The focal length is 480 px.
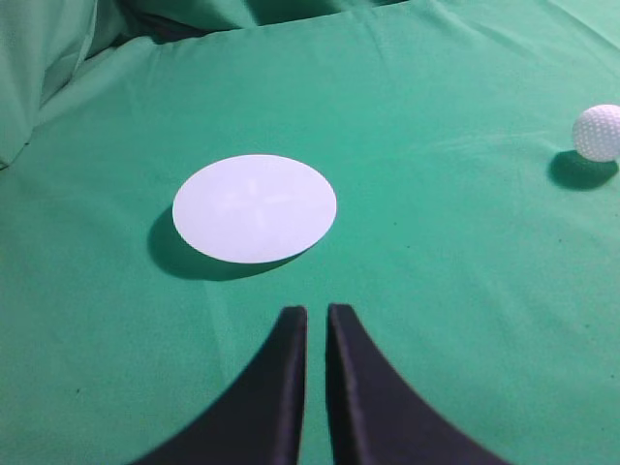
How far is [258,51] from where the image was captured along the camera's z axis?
59.6 centimetres

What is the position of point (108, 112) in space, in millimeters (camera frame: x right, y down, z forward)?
(-214, -109, 510)

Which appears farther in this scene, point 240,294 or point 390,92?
point 390,92

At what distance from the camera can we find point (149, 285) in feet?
1.02

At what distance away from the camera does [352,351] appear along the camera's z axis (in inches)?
3.66

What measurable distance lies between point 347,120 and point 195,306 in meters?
0.23

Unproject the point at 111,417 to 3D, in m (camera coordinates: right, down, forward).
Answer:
(-0.101, 0.102, 0.244)

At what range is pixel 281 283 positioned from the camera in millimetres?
298

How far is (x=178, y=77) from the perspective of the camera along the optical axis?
56.5cm

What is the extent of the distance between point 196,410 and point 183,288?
8.4 cm

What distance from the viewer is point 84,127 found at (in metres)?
0.49

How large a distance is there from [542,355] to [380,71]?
0.35 m

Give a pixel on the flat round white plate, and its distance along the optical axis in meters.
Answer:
(255, 206), 0.349 meters

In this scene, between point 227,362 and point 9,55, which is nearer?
point 227,362

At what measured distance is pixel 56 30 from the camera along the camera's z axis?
53.4 centimetres

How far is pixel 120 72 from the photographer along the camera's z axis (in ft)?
1.94

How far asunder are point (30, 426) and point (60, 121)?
1.157ft

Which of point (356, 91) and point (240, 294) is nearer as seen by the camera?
point (240, 294)
